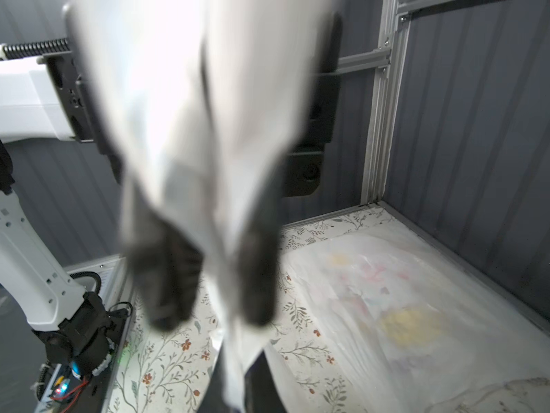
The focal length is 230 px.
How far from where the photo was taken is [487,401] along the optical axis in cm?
35.5

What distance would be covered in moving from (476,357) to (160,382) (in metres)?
0.499

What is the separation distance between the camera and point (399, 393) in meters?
0.360

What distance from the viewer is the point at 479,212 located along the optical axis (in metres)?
0.520

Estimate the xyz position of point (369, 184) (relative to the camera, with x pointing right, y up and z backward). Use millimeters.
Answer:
(288, 65, -775)

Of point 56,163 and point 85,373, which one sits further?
point 56,163

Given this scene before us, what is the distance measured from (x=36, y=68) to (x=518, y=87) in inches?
24.49

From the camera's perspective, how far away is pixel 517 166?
0.445 metres

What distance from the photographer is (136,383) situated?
0.371 meters

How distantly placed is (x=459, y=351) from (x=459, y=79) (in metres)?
0.454

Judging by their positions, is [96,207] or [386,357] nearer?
[386,357]

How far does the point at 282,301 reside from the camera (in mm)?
491

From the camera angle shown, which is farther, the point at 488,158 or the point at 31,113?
the point at 488,158

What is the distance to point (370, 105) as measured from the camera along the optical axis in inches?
26.30

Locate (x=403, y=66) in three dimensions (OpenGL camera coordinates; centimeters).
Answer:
(30.7, 32.0, -60.8)

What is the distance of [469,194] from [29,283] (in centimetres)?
77.8

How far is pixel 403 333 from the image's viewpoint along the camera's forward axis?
0.430 m
